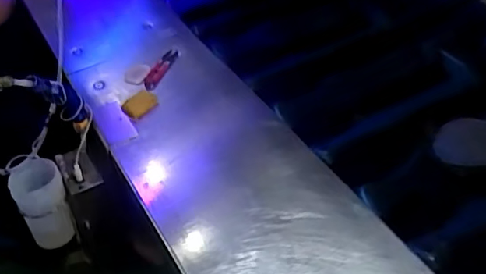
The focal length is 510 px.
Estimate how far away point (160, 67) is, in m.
0.842
